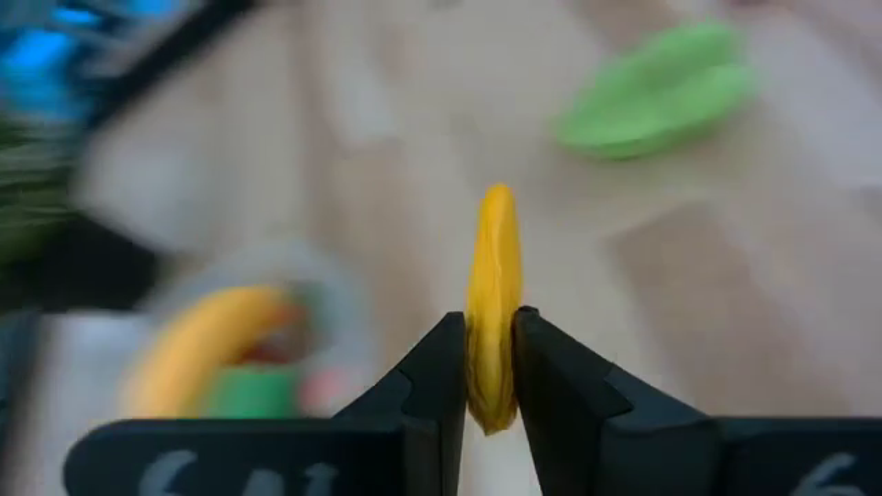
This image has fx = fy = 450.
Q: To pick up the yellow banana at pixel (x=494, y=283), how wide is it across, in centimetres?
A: 1.1 cm
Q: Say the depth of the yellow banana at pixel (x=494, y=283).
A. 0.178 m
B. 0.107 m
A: B
